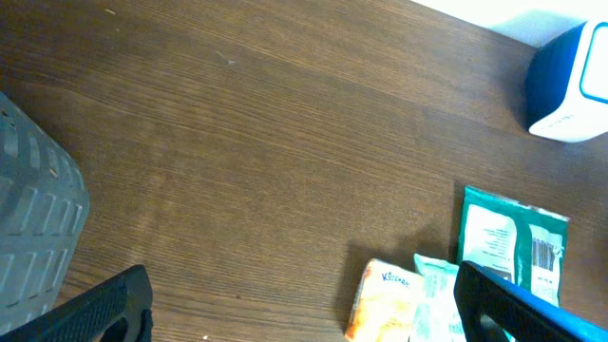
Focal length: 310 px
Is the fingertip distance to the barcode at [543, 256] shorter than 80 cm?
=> Yes
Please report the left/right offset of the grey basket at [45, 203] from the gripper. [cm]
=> 16.0 cm to the left
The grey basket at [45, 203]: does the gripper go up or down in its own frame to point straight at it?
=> Down
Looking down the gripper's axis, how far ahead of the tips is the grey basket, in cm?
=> 9.0 cm
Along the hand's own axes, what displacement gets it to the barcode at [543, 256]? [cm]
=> 26.9 cm to the right, 16.4 cm down, 19.6 cm forward
